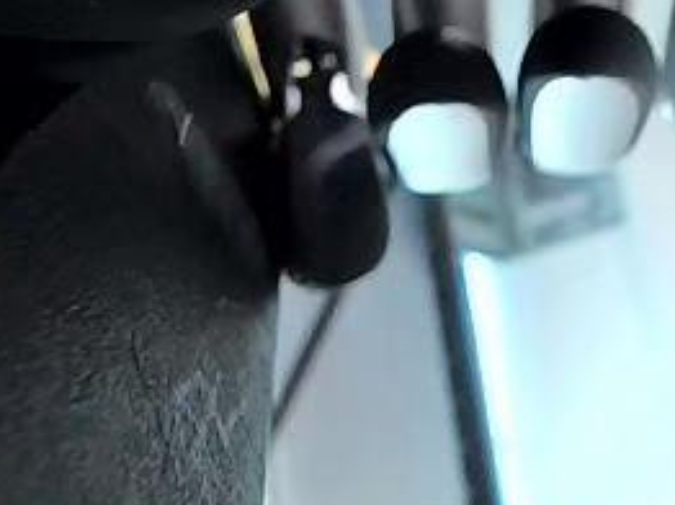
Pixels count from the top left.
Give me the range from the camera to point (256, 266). 95 mm.
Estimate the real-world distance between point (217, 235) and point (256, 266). 9 mm.
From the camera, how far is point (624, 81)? 110 mm.
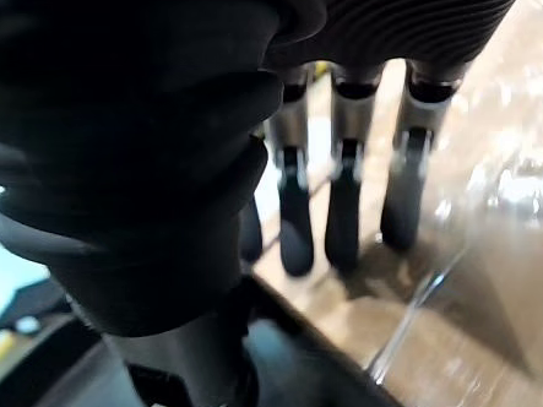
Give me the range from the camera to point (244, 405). 104 mm.
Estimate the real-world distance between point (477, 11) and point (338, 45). 29 mm.
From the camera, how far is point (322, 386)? 101 mm.
